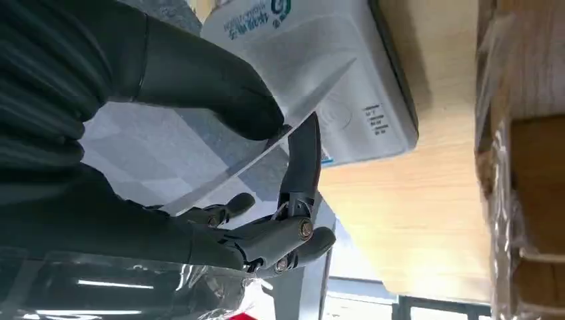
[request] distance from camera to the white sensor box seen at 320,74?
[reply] Approx. 14.1 cm
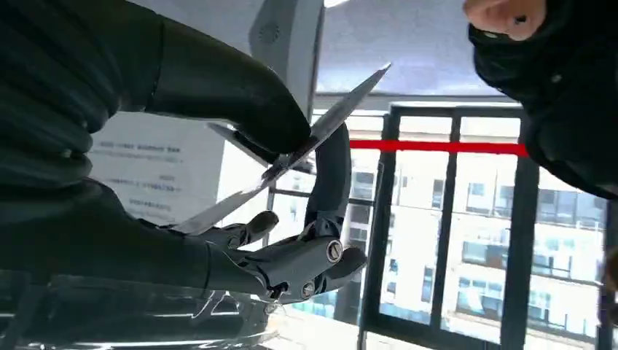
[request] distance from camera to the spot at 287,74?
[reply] Approx. 114.9 cm
